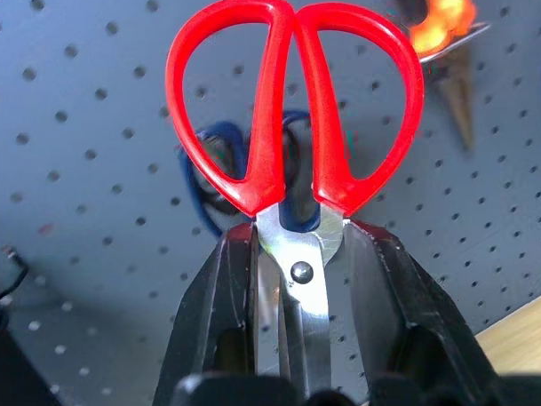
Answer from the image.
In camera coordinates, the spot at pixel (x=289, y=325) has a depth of 9 centimeters.
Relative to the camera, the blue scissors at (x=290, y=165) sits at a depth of 23 centimeters.
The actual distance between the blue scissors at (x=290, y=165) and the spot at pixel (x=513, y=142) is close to 18 centimeters.
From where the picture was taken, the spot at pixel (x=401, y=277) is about 7 centimeters away.
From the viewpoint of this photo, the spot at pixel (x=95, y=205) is 22 centimeters away.
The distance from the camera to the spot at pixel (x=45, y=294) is 24 centimeters.
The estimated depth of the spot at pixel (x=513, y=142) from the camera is 27 centimeters.
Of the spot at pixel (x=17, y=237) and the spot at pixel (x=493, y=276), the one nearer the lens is the spot at pixel (x=17, y=237).
